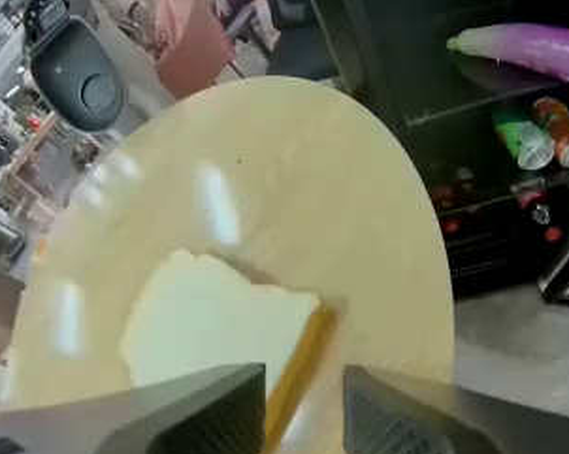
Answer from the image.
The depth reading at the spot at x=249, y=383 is 9.8 cm.
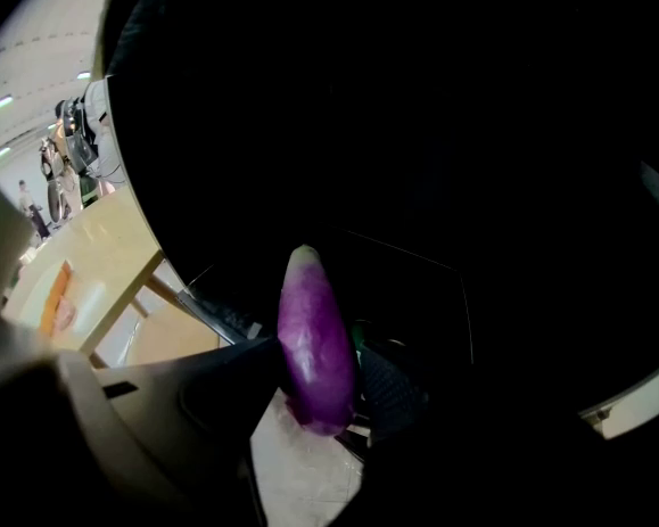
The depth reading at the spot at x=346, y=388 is 8.4 cm.
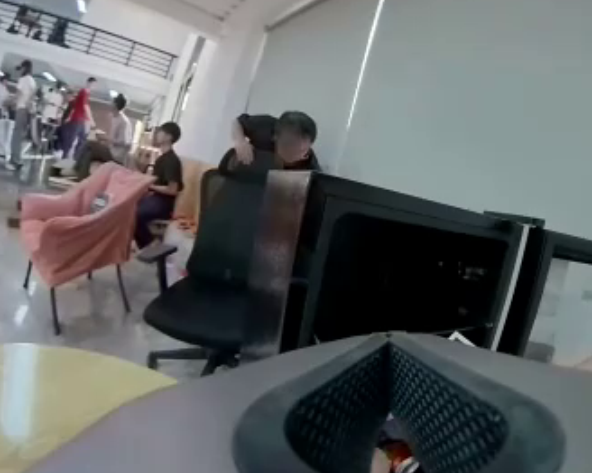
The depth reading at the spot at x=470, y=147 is 86.2 cm.
